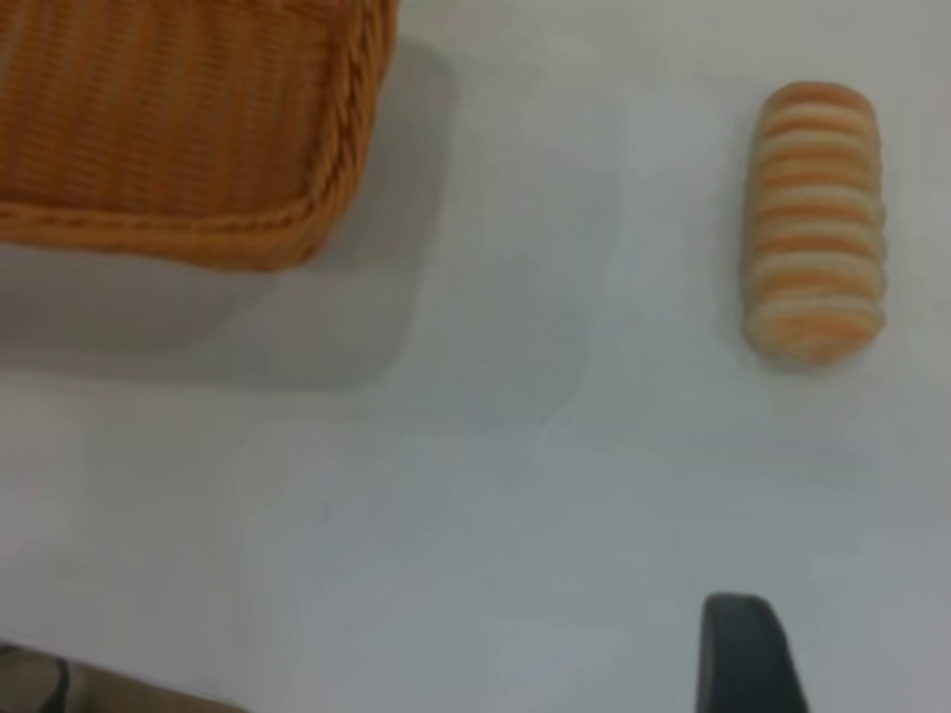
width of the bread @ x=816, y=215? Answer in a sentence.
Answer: The width of the bread @ x=816, y=215 is 2.4 in.
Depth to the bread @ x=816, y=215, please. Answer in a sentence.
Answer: The range from the camera to the bread @ x=816, y=215 is 18.1 in.
